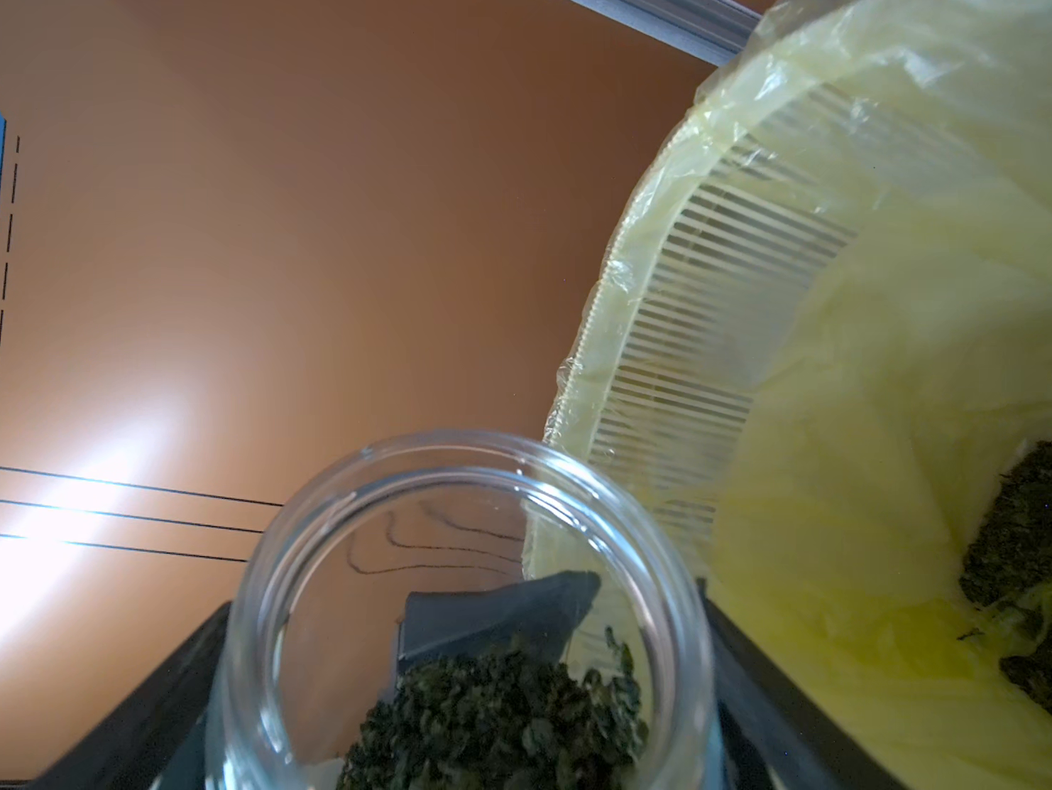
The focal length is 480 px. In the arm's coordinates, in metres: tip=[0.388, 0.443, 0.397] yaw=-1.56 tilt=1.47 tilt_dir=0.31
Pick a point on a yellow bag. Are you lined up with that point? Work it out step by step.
Yellow bag: at (874, 302)
Spot straight below the gripper: (467, 626)
Gap right in the image ≈ 0.024 m
Gap up in the image ≈ 0.149 m
Image right, in the arm's axes = (cos(yaw), sin(yaw)) = (cos(-1.56), sin(-1.56)) = (0.011, -1.000)
Image up, in the arm's axes = (-sin(yaw), cos(yaw)) = (1.000, 0.011)
Move = gap right × image right + gap up × image up = 0.024 × (0.011, -1.000) + 0.149 × (1.000, 0.011) = (0.149, -0.022) m
Target = tip + move = (0.388, 0.443) + (0.149, -0.022) = (0.537, 0.421) m
Distance to move = √(0.149² + (-0.022)²) = 0.151 m
Lined up (within 0.02 m)? 0.151 ≥ 0.02, so no
